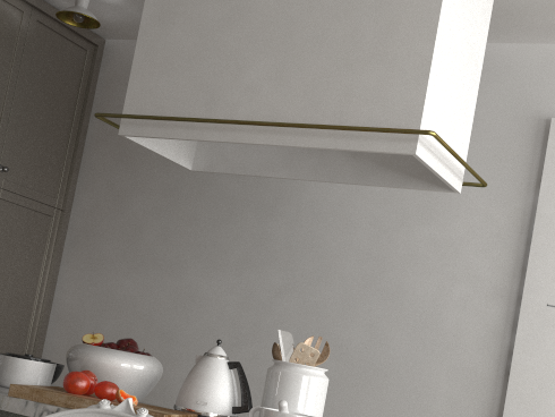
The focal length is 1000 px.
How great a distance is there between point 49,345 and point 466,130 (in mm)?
2719

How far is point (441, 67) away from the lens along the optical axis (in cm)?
259

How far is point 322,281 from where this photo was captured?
4.26 metres

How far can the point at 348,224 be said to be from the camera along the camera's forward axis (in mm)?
4270

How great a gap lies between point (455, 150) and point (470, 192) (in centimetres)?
134

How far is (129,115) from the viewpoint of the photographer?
9.25 ft

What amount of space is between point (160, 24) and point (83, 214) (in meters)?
2.15

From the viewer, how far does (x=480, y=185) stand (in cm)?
287

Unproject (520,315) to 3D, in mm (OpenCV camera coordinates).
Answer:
(925, 409, 3824)

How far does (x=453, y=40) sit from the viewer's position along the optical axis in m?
2.65

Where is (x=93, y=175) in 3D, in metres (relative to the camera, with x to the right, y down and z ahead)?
(-0.90, -0.16, 4.92)

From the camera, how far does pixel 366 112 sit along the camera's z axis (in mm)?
2567

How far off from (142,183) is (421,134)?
2560mm

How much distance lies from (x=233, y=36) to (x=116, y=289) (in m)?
2.20

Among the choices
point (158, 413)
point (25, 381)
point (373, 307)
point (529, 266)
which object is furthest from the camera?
point (373, 307)

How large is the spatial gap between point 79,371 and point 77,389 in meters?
0.05

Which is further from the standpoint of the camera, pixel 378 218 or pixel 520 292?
pixel 378 218

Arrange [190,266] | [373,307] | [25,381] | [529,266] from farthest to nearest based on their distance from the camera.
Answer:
[190,266], [373,307], [529,266], [25,381]

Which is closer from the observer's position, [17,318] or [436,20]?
[436,20]

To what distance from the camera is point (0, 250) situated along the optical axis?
4.56 metres

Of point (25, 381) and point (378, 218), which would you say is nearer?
point (25, 381)

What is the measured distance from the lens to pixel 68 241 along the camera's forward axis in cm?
490

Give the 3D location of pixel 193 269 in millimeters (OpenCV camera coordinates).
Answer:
(-384, 276, 4554)
